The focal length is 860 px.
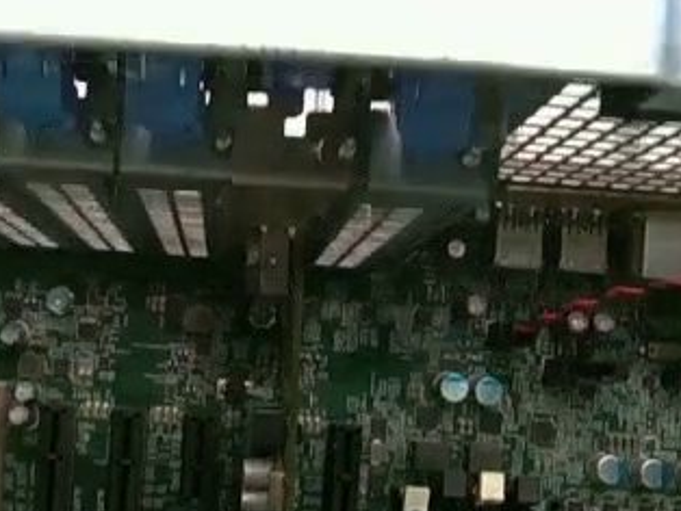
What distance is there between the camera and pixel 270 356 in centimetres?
24.4

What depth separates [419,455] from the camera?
0.241 m

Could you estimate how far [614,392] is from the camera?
25.6 centimetres

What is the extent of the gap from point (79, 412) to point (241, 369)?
48 millimetres

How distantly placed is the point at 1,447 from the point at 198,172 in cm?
12.9

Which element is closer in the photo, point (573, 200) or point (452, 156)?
point (452, 156)

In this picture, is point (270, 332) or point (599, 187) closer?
point (599, 187)

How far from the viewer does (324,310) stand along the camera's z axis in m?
0.248

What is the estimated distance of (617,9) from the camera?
0.352 feet

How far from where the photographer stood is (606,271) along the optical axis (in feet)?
0.817

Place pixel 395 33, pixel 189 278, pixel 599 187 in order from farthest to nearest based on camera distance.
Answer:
pixel 189 278 > pixel 599 187 > pixel 395 33

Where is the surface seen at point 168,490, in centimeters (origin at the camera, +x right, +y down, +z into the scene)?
(-4.9, 6.7, 23.5)

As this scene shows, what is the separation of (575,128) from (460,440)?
0.105m

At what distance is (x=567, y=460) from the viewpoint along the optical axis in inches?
9.88

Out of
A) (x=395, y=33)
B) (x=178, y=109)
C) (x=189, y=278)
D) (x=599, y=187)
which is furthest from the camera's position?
(x=189, y=278)

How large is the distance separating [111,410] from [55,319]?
31 mm

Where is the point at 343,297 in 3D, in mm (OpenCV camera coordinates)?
(1, 13, 250)

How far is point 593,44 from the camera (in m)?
0.106

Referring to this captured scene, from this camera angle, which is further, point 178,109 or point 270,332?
point 270,332

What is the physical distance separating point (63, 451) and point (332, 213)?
11.5cm

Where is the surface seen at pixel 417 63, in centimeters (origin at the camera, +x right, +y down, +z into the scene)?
(0.9, -2.2, 10.5)

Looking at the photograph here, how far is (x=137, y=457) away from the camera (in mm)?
232

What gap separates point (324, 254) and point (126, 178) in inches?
3.19
